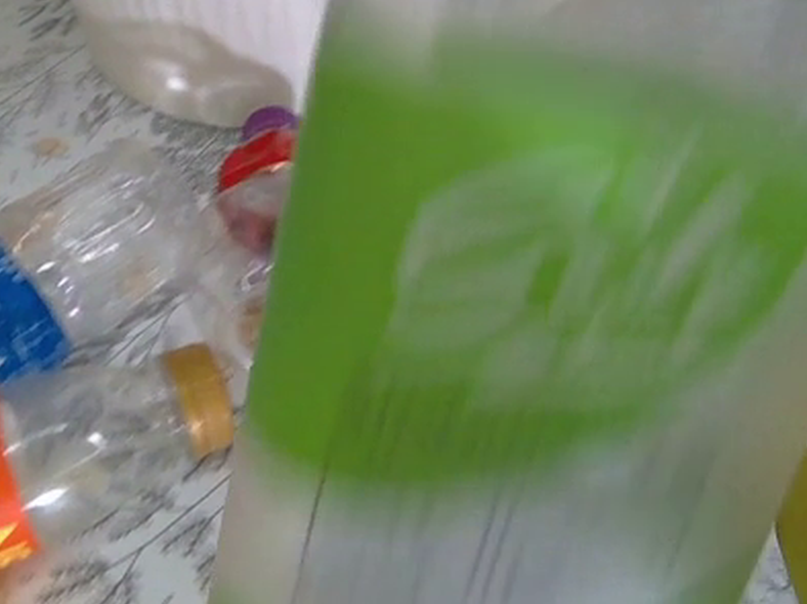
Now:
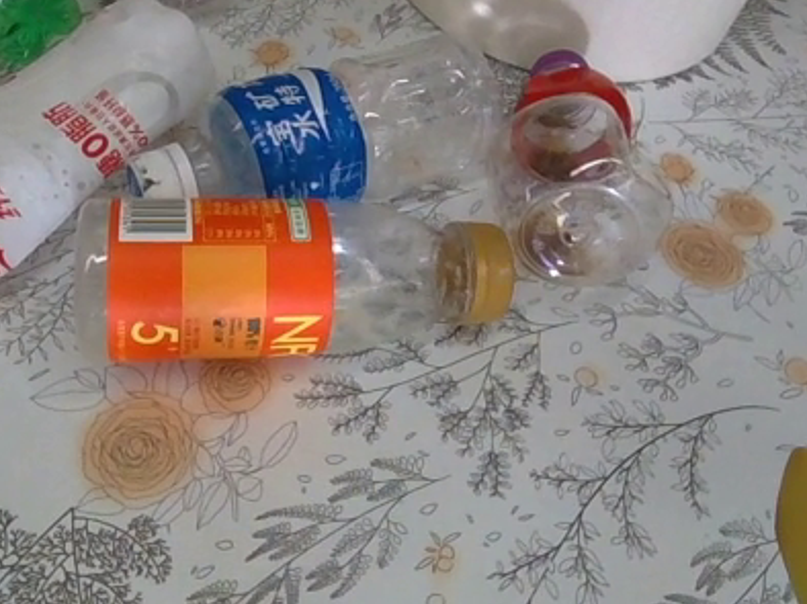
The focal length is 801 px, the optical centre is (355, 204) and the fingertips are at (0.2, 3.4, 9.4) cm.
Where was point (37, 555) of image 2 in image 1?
out of view
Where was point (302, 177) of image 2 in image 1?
out of view
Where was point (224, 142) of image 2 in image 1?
out of view
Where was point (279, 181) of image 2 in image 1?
out of view
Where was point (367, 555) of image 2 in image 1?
out of view
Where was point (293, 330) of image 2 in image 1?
out of view
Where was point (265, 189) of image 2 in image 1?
out of view
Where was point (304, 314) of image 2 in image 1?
out of view
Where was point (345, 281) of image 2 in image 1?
[42, 468]
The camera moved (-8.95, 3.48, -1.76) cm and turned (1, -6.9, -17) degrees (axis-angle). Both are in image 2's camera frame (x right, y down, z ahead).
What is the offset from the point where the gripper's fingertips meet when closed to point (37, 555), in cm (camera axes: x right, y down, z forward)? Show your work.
Same point in image 1: out of view, so can't triangulate
Depth by eye ≈ 25.3 cm
Right of the camera = (x - centre x) * depth / focal length = (37 - 355) * 25.3 / 801 = -10.0 cm
Down from the camera = (y - centre y) * depth / focal length = (555 - 204) * 25.3 / 801 = 11.1 cm
Offset = (right, down, depth) - fingertips = (-10.0, 11.1, 25.3) - (0.2, 3.4, 9.4) = (-10.2, 7.7, 15.9) cm
Would the fingertips close on that exact spot? no
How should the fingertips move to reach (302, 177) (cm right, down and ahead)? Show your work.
Same point in image 1: out of view, so can't triangulate
Depth by eye ≈ 31.3 cm
Right of the camera = (x - centre x) * depth / focal length = (302 - 355) * 31.3 / 801 = -2.1 cm
Down from the camera = (y - centre y) * depth / focal length = (177 - 204) * 31.3 / 801 = -1.1 cm
Offset = (right, down, depth) - fingertips = (-2.1, -1.1, 31.3) - (0.2, 3.4, 9.4) = (-2.3, -4.5, 21.9) cm
Would the fingertips close on that exact spot? no
